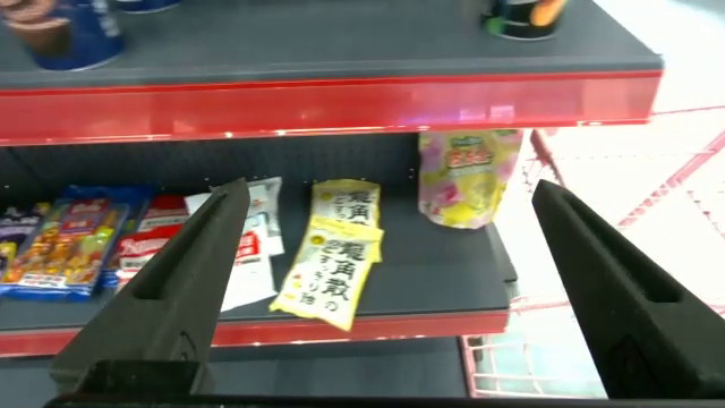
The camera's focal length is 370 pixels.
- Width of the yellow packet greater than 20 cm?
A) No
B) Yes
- A)
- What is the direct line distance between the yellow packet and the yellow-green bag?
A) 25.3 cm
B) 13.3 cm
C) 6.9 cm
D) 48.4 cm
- A)
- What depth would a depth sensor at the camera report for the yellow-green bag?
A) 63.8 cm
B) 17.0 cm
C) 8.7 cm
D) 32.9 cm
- A)
